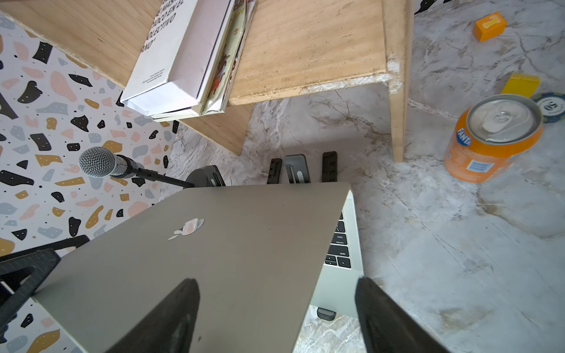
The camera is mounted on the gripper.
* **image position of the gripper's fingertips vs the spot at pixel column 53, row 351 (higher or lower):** Higher.
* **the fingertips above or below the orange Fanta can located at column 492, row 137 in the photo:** Below.
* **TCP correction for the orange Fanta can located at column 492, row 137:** 8.7 inches to the right, 1.1 inches up.
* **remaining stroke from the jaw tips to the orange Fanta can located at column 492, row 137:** 5.5 inches.
